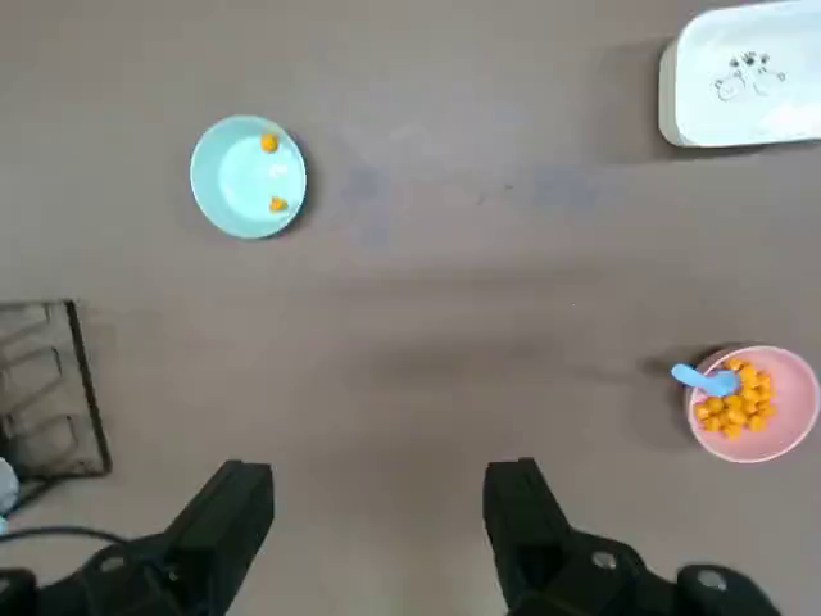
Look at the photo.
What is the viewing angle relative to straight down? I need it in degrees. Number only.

12

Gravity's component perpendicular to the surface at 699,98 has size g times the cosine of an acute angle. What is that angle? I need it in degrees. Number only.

3

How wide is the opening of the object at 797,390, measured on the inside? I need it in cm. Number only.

12.8

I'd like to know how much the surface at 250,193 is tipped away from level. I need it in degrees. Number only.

2

